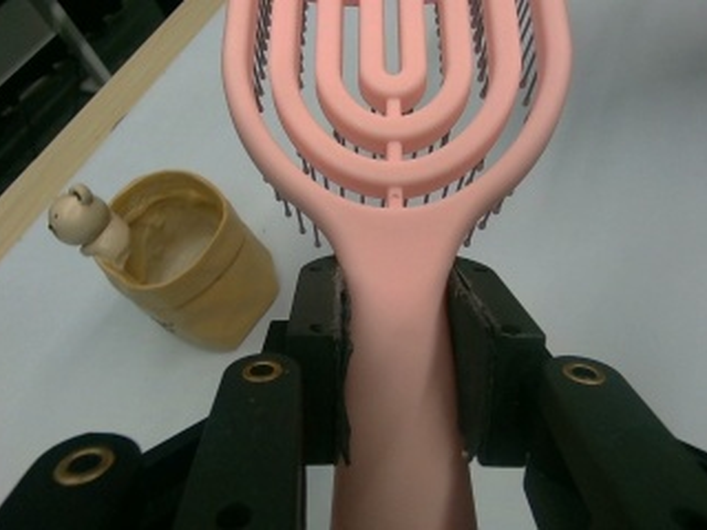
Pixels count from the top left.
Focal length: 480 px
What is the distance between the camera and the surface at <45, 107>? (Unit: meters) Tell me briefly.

The surface at <45, 107> sits about 1.764 m away.

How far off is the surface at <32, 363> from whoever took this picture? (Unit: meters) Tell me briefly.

The surface at <32, 363> sits about 0.304 m away.

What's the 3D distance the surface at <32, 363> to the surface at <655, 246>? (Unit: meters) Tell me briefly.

roughly 0.377 m

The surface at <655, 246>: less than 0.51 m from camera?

yes

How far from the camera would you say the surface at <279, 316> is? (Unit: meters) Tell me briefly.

Depth: 0.280 m.

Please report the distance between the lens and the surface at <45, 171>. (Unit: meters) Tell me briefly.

0.450 m or so.

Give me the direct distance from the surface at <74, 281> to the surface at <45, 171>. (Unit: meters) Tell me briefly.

Around 0.181 m, point to point.

